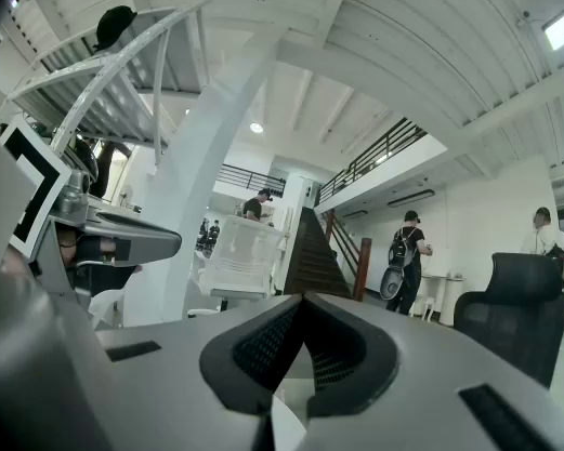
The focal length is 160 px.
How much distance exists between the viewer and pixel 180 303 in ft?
2.602

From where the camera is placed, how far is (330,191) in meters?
5.176

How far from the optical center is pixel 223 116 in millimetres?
710

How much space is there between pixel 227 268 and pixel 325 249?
3139mm

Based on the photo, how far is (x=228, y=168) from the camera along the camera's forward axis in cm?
556.2

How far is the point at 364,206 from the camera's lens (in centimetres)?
411.0

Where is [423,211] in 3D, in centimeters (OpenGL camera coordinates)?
(282.6, 24.9, -256.2)

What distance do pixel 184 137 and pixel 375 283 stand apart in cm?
435.7

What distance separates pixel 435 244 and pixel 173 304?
362.4cm

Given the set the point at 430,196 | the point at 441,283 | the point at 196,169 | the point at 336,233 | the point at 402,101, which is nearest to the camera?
the point at 196,169

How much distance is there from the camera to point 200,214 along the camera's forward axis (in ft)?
2.757

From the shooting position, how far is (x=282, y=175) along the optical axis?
5935 mm

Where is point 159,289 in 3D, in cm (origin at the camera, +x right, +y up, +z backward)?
(-52.9, -27.6, -61.5)

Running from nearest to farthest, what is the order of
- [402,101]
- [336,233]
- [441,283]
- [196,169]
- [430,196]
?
1. [196,169]
2. [402,101]
3. [441,283]
4. [430,196]
5. [336,233]

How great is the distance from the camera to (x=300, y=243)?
8.691 feet

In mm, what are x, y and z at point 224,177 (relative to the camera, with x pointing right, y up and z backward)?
(-2027, 1634, -5508)

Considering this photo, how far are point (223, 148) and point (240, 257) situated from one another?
69.7 cm

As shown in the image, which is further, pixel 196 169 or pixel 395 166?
pixel 395 166

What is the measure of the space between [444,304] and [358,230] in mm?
3049

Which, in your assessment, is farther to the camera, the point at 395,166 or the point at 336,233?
the point at 336,233

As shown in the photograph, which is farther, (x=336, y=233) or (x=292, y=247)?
(x=336, y=233)

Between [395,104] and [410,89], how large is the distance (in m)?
0.237

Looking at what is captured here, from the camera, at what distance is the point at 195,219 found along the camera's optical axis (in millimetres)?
793
